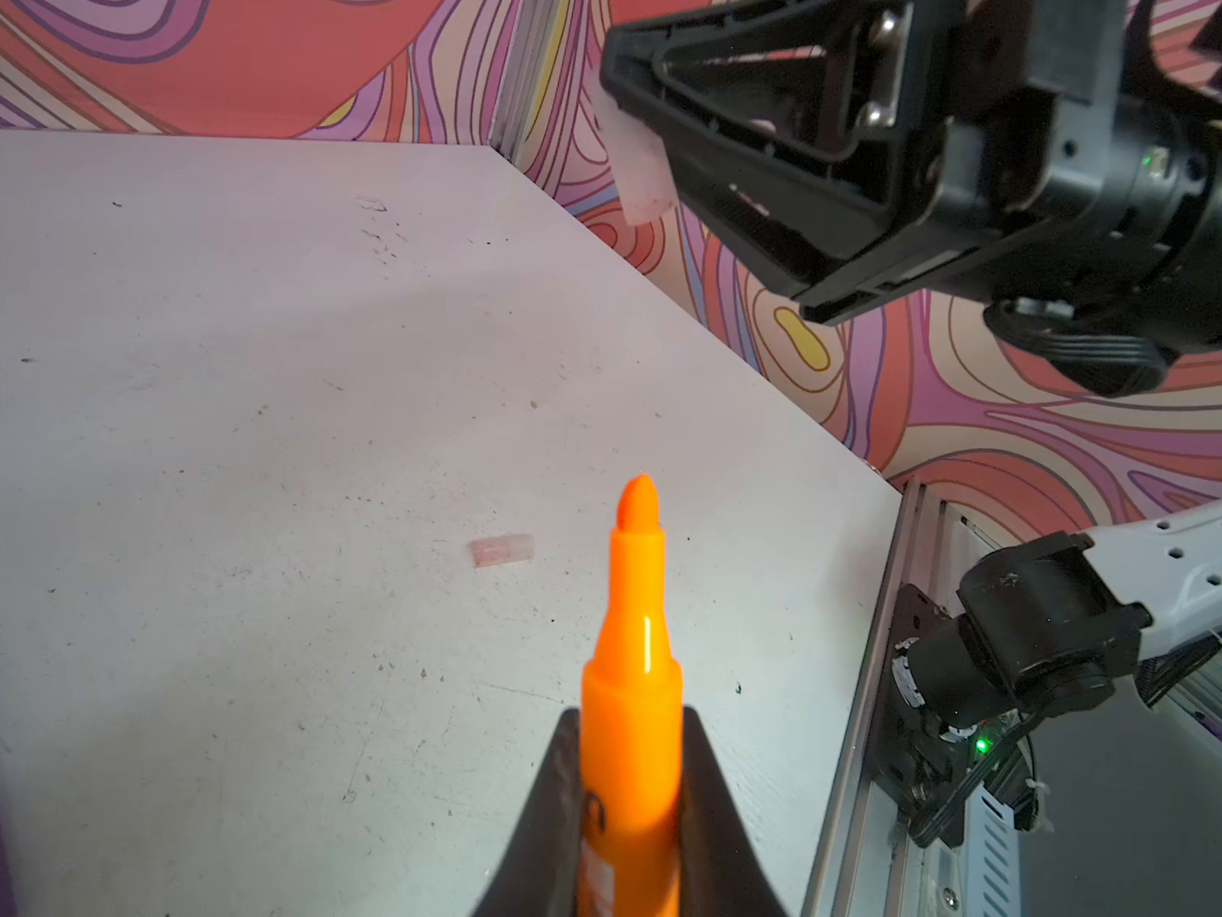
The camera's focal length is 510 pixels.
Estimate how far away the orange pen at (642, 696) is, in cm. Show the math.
Actual size ≈ 1.4 cm
Opposite edges: (582, 695), (680, 697)
Size in pixels = √((680 - 582)² + (697 - 695)²) = 98 px
Depth = focal length · actual size / size in pixels = 510 · 1.4 / 98 = 7.3 cm
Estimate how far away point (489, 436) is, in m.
0.38
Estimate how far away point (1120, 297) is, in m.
0.14
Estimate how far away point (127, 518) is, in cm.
24.6
